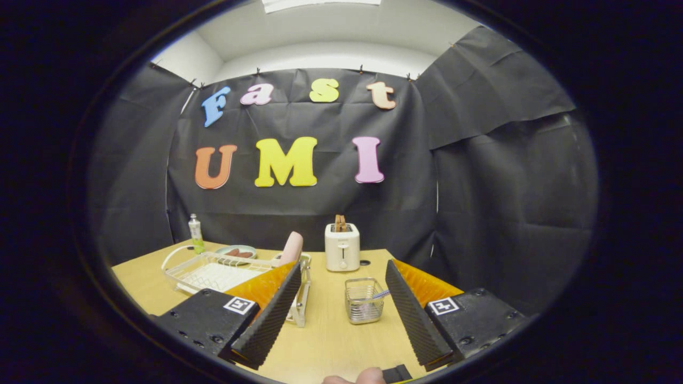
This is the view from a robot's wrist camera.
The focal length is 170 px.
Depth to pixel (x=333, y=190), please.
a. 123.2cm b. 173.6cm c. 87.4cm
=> c. 87.4cm
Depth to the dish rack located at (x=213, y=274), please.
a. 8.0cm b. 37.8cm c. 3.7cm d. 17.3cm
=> b. 37.8cm
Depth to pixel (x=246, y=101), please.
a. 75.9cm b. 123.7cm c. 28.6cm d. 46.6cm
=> a. 75.9cm
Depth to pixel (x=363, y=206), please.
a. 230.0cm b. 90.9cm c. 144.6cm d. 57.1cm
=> b. 90.9cm
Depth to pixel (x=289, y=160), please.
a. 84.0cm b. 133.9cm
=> a. 84.0cm
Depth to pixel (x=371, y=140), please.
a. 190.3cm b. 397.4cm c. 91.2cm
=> c. 91.2cm
